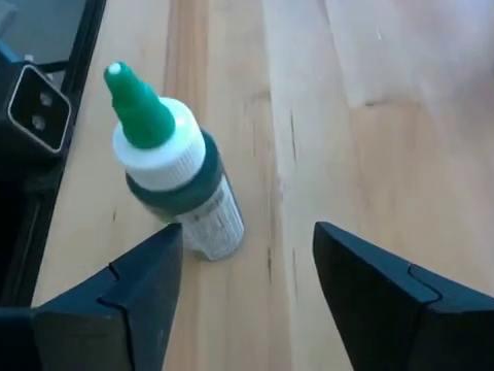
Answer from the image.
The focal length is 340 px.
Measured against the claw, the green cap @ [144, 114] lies left.
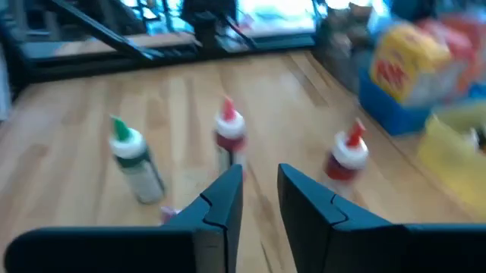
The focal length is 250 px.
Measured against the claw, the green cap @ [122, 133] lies left.
